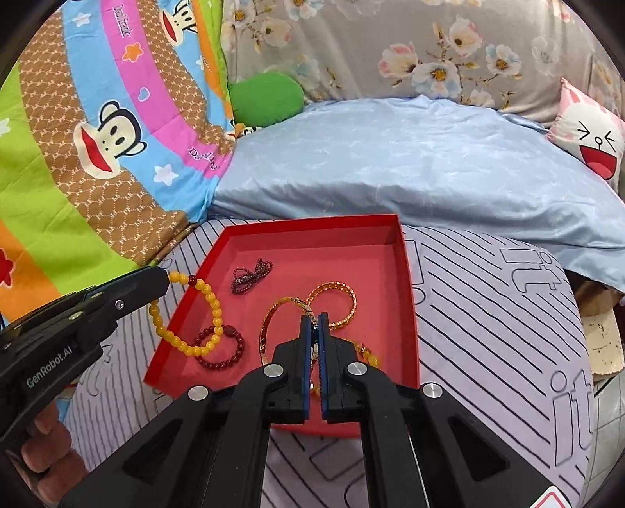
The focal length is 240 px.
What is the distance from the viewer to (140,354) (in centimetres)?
25.2

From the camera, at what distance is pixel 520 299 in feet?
0.667

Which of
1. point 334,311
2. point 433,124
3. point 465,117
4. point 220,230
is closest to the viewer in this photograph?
point 334,311

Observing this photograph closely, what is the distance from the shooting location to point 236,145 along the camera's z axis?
730 millimetres

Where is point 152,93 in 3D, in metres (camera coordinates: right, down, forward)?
(-0.438, -0.458, 0.420)

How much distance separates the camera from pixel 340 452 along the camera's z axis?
0.151 m

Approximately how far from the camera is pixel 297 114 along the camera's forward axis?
0.924 meters

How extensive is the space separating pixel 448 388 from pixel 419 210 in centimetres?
27.8

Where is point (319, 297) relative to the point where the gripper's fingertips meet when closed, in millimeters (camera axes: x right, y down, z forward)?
(5, 3, 143)

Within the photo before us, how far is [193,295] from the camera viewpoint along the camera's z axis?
26.3 cm

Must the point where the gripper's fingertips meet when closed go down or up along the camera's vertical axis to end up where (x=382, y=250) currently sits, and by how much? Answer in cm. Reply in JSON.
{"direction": "up", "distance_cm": 5.3}

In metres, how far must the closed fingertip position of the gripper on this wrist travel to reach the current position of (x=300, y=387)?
0.056

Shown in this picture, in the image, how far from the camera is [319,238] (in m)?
0.322

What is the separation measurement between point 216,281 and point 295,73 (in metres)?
1.068

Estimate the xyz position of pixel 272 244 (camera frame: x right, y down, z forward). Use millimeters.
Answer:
(-59, -26, 341)

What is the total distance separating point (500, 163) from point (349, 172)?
13.81 inches

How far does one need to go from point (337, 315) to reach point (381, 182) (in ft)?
0.786

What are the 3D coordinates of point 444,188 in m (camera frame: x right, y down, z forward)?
(0.209, -0.119, 0.336)

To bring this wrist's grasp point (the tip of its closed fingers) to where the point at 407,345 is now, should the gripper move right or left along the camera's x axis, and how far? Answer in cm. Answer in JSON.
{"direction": "right", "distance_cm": 8.1}

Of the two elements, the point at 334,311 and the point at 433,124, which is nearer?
the point at 334,311

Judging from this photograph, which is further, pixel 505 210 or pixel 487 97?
pixel 487 97

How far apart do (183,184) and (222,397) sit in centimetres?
54.8

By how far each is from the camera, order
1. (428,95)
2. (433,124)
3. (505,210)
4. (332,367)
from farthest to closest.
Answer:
(428,95) → (433,124) → (505,210) → (332,367)

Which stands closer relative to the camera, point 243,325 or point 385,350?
point 385,350

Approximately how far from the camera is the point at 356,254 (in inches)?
12.15

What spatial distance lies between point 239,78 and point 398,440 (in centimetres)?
124.8

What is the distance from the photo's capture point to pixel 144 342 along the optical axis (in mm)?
267
